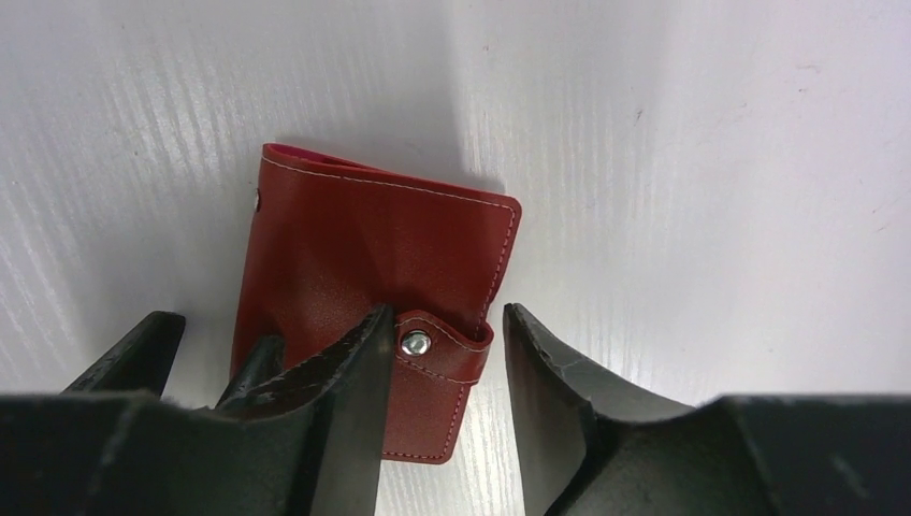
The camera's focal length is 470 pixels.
Measured only along the gripper's pointing direction, how far away from the fingertips is the wallet located at (371, 237) in cm? Return JSON.
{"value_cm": 1.1}

Quick one: lateral offset from the jaws to the wallet located at (371, 237) in cm? Return JSON. Positive means right.
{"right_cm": -2.3}

